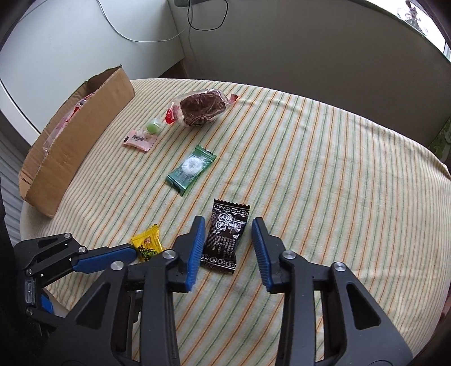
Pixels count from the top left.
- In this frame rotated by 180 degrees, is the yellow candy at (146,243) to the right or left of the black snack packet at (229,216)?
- Right
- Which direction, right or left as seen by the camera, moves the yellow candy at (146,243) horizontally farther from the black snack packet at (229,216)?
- Left
